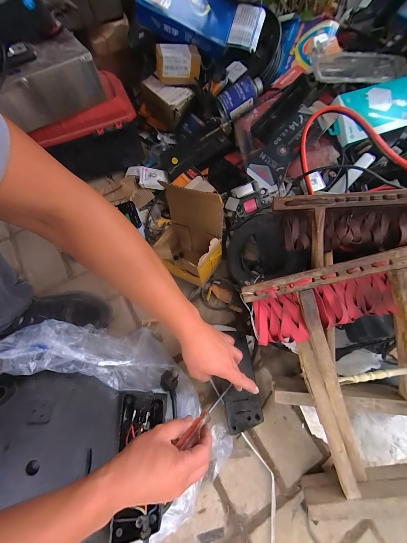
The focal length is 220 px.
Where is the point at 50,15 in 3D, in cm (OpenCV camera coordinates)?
(-29.3, -49.0, 42.0)

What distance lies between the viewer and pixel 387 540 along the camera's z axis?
37.0 centimetres

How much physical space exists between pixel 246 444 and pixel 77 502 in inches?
11.97

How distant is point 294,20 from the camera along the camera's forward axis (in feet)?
1.936

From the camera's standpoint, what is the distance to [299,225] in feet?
1.335

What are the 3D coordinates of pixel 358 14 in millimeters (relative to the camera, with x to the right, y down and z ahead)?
(407, -676, 578)

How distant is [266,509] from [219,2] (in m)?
1.148

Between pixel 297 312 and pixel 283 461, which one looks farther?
pixel 283 461

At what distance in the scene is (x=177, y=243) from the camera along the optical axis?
56.2cm

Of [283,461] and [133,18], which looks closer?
[283,461]

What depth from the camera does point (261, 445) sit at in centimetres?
42.2

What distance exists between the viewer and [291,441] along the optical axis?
421mm

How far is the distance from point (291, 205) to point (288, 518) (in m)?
0.552

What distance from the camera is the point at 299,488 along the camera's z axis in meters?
0.398

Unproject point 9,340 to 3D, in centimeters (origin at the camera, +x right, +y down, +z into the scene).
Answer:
(-29.5, 10.5, 33.4)

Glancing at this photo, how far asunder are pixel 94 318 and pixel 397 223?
58.5 cm

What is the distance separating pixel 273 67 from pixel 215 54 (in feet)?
0.555

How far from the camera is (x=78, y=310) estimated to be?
44.7 centimetres

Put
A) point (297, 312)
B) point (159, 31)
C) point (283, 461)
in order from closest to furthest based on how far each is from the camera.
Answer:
point (297, 312), point (283, 461), point (159, 31)

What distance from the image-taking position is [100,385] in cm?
38.6

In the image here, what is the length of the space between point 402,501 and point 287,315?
0.308m

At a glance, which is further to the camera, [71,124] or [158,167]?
[158,167]

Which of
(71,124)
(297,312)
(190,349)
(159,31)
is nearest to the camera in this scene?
(190,349)
